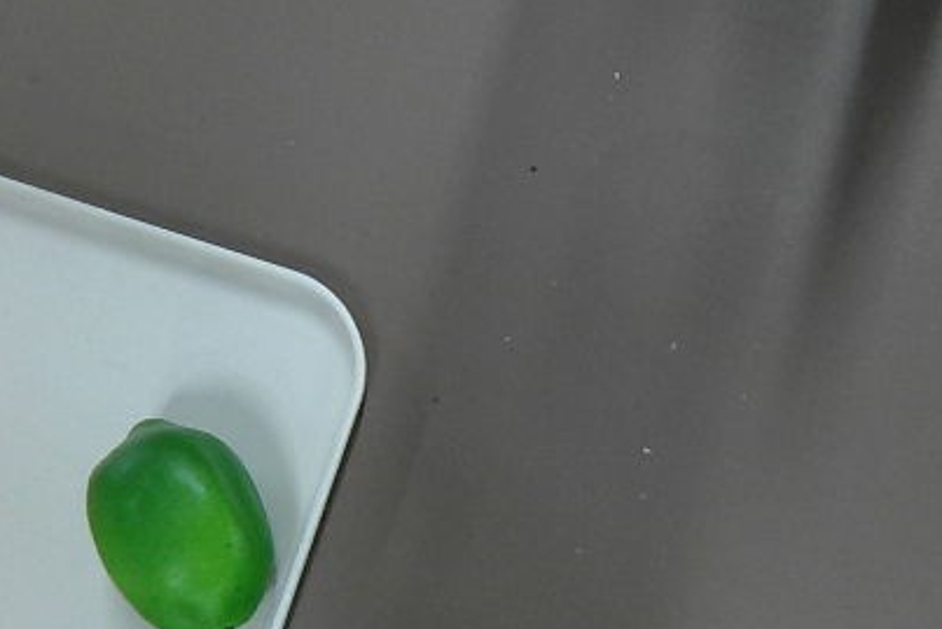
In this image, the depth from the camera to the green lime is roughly 32.5 centimeters.
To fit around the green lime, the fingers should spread 6.5 centimeters.
